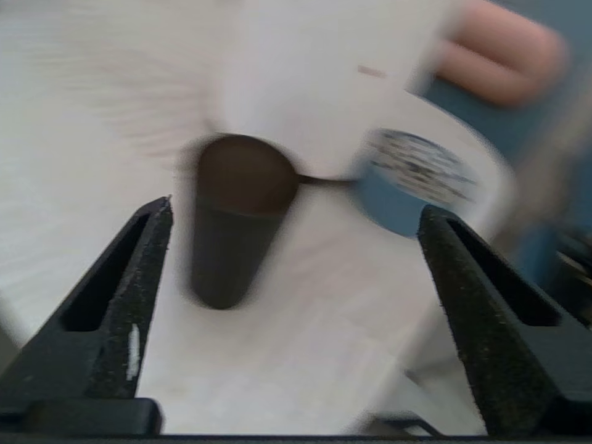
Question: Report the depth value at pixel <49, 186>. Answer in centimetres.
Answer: 35.5

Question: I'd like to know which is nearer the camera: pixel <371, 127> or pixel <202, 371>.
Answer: pixel <202, 371>

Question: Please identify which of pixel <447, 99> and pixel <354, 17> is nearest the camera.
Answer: pixel <354, 17>

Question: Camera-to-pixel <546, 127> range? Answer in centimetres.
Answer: 117.9

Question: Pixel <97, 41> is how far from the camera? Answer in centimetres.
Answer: 56.4

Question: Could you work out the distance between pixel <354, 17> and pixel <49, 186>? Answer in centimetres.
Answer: 30.3

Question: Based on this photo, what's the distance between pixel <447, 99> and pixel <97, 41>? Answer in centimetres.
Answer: 96.5

